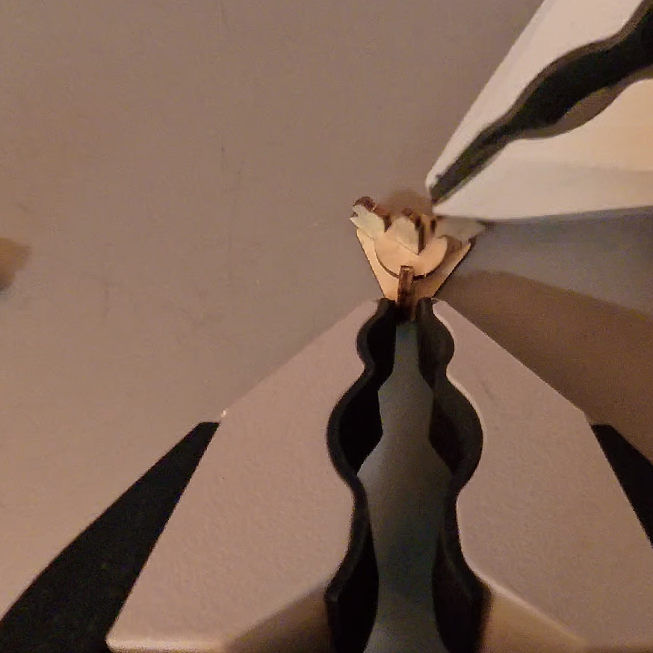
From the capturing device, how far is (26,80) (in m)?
0.182

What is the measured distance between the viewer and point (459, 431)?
9.9cm

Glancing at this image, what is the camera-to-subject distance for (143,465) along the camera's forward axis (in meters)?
0.150

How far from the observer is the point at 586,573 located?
0.218 ft

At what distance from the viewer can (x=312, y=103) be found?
174 millimetres

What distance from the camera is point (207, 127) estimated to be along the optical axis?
174 millimetres

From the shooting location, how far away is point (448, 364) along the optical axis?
10.7cm

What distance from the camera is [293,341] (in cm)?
15.5
